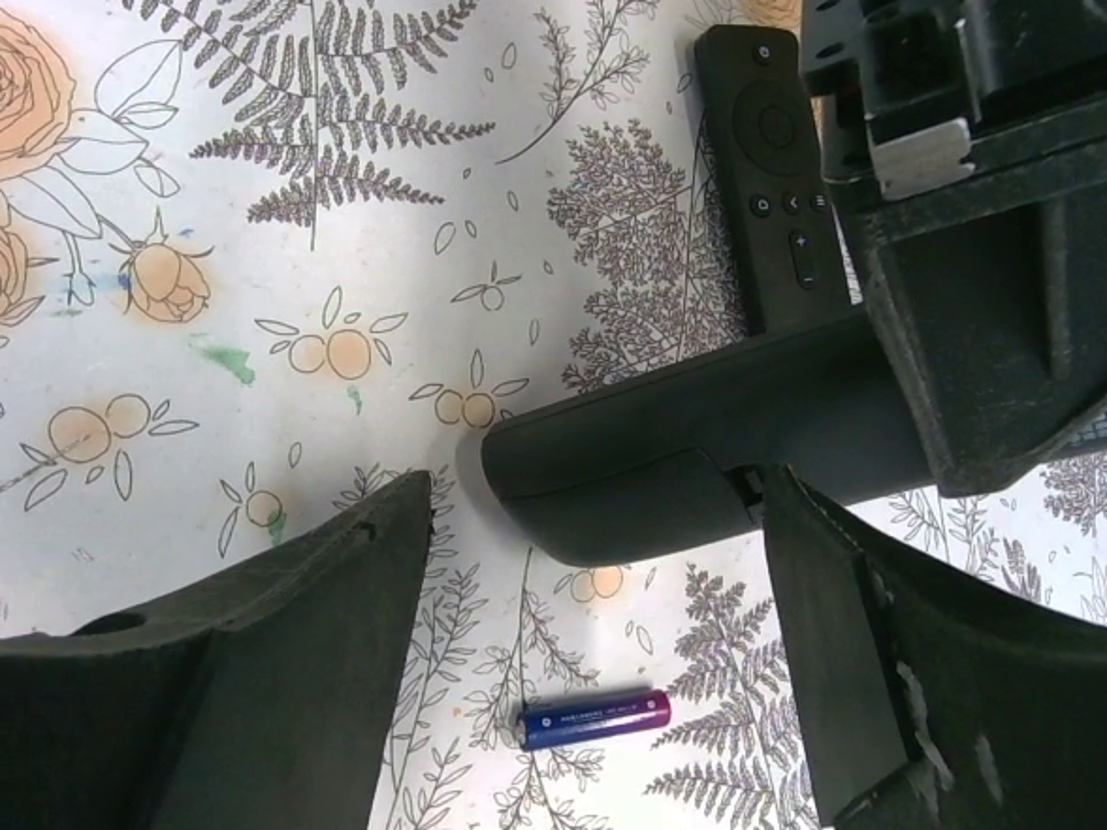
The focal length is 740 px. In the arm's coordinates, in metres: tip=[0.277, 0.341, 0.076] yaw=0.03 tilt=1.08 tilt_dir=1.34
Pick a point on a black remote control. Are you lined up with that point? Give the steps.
Black remote control: at (755, 102)
Spot straight below the gripper: (556, 490)
Gap right in the image ≈ 0.074 m
Gap up in the image ≈ 0.123 m
Image right, in the arm's axes = (cos(yaw), sin(yaw)) = (cos(0.03), sin(0.03)) = (1.000, 0.030)
Image up, in the arm's axes = (-sin(yaw), cos(yaw)) = (-0.030, 1.000)
Move = gap right × image right + gap up × image up = 0.074 × (1.000, 0.030) + 0.123 × (-0.030, 1.000) = (0.070, 0.125) m
New position = tip + move = (0.277, 0.341) + (0.070, 0.125) = (0.347, 0.466) m
Distance to move = √(0.070² + 0.125²) = 0.143 m
Lined up (within 0.02 m)? 0.143 ≥ 0.02, so no
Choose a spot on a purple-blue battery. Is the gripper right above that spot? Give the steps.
Purple-blue battery: at (554, 725)
Spot straight below the gripper: (556, 490)
Gap right in the image ≈ 0.013 m
Gap up in the image ≈ -0.061 m
Image right, in the arm's axes = (cos(yaw), sin(yaw)) = (cos(0.03), sin(0.03)) = (1.000, 0.030)
Image up, in the arm's axes = (-sin(yaw), cos(yaw)) = (-0.030, 1.000)
Move = gap right × image right + gap up × image up = 0.013 × (1.000, 0.030) + (-0.061) × (-0.030, 1.000) = (0.015, -0.061) m
New position = tip + move = (0.277, 0.341) + (0.015, -0.061) = (0.292, 0.280) m
Distance to move = √(0.015² + (-0.061)²) = 0.063 m
Lined up (within 0.02 m)? 0.063 ≥ 0.02, so no
